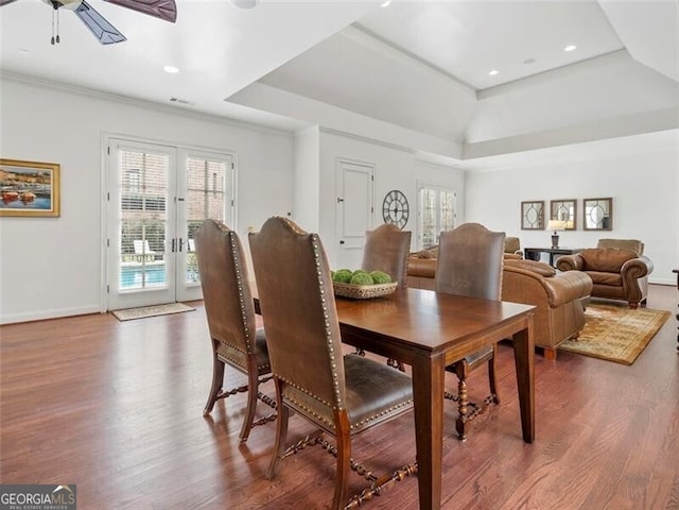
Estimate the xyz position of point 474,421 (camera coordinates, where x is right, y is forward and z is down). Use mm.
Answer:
(805, 2248, 988)

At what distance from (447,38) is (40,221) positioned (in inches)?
223

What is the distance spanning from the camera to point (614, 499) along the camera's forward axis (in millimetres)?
1580

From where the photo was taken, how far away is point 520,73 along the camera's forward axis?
6414 mm

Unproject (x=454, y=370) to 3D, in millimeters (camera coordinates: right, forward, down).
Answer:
(633, 2078, 633)

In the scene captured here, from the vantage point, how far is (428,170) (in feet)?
30.5

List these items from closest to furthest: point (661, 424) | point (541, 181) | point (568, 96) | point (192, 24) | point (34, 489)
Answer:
point (34, 489) < point (661, 424) < point (192, 24) < point (568, 96) < point (541, 181)

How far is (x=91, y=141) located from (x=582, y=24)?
6433 millimetres

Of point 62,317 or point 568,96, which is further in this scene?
point 568,96

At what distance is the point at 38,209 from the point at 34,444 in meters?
3.53

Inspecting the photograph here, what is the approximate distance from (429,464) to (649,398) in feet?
6.94

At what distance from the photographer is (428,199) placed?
30.9 ft

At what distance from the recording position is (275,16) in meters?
3.10

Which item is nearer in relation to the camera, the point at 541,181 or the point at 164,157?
the point at 164,157

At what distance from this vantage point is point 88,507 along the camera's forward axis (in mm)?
1534

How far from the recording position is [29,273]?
4.45 m

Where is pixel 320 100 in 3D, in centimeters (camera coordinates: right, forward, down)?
(-30, 603, -246)

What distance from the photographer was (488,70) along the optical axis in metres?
6.25

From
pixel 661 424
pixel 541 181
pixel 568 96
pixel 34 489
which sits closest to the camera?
pixel 34 489

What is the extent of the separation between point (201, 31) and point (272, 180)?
3.21 meters

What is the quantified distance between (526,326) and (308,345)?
119cm

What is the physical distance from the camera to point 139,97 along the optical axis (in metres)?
4.96

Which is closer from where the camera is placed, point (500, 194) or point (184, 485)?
point (184, 485)
